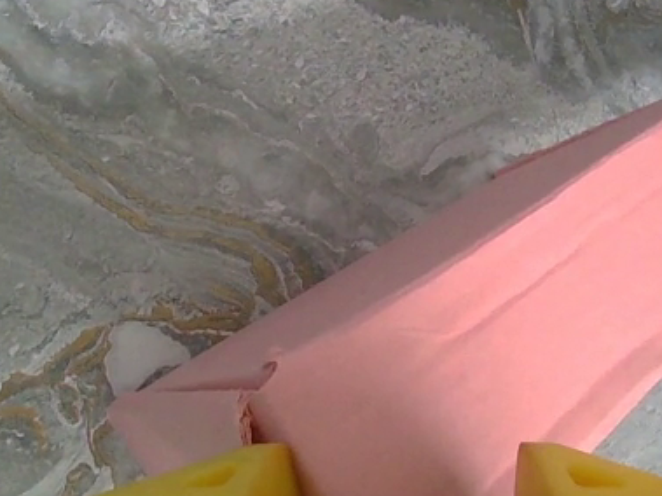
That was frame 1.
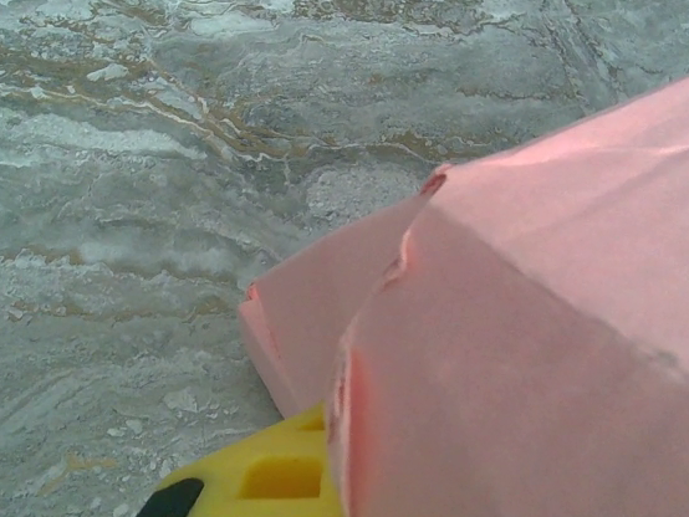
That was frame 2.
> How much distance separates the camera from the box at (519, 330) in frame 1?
Looks like 11.2 cm.
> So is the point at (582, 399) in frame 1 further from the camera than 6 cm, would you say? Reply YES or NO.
YES
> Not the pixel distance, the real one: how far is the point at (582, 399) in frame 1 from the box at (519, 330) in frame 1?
Close to 1.7 cm.
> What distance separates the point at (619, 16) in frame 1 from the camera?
Roughly 29.9 cm from the viewpoint.
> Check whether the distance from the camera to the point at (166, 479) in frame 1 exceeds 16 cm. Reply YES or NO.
NO
